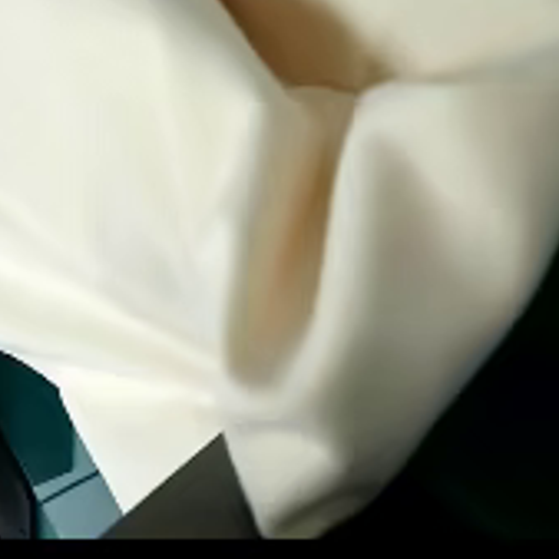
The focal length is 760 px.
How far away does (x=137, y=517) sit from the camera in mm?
106

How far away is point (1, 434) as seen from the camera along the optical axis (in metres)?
0.517

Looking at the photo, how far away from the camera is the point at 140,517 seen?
106 mm

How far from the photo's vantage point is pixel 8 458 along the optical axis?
0.514 metres

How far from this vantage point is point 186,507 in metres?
0.110
